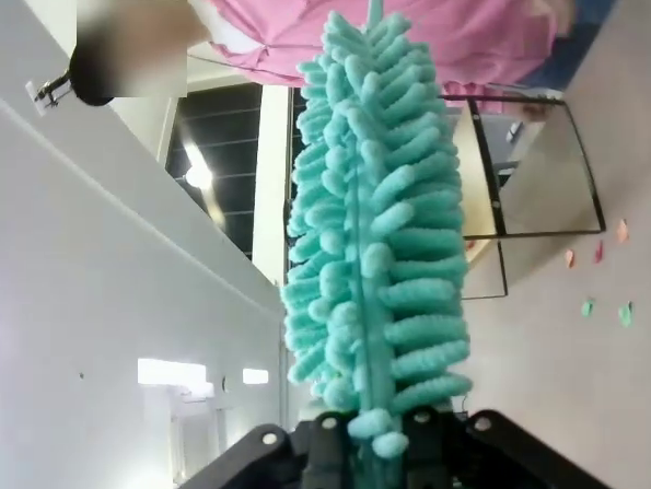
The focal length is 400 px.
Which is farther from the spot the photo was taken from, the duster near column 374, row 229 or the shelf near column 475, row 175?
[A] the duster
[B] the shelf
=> B
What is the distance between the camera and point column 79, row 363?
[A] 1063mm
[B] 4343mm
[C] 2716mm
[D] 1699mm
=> D
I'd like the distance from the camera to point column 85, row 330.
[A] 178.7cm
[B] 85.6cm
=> A
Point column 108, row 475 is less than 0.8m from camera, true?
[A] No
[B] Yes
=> A
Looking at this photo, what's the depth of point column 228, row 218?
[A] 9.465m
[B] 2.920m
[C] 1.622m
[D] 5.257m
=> D
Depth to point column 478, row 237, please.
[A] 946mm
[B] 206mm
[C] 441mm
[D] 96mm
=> C
